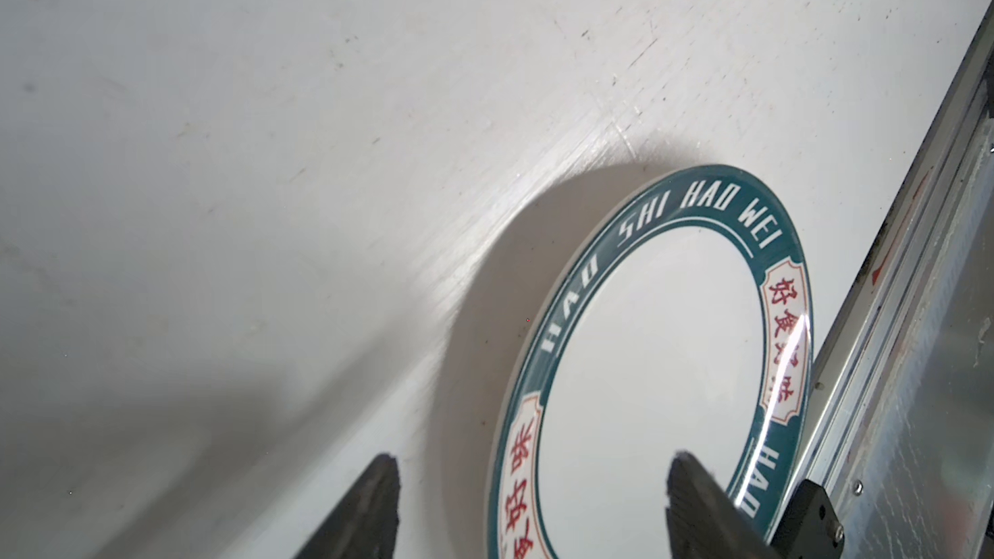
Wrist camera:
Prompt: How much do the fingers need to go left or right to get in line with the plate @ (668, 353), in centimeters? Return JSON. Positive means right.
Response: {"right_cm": 5.4}

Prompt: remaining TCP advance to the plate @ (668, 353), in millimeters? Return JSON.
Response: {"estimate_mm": 73}

